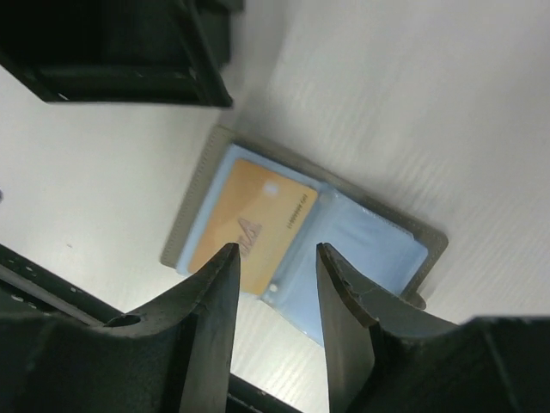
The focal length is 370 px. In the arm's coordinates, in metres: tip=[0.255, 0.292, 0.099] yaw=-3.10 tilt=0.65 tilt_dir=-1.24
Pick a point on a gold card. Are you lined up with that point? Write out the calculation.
Gold card: at (265, 202)
Going straight down, the gripper lands at: (305, 201)
Error right in the picture ≈ -0.024 m
Error up in the picture ≈ 0.000 m
Picture right, in the arm's axes = (cos(yaw), sin(yaw)) = (cos(-3.10), sin(-3.10)) = (-0.999, -0.042)
Picture up, in the arm's axes = (-sin(yaw), cos(yaw)) = (0.042, -0.999)
Move = error right * picture right + error up * picture up = -0.024 * (-0.999, -0.042) + 0.000 * (0.042, -0.999) = (0.024, 0.001) m
Target = tip + move = (0.255, 0.292) + (0.024, 0.001) = (0.279, 0.293) m
Distance to move = sqrt(0.024^2 + 0.001^2) = 0.024 m
Lined up (within 0.02 m)? 0.024 >= 0.02, so no
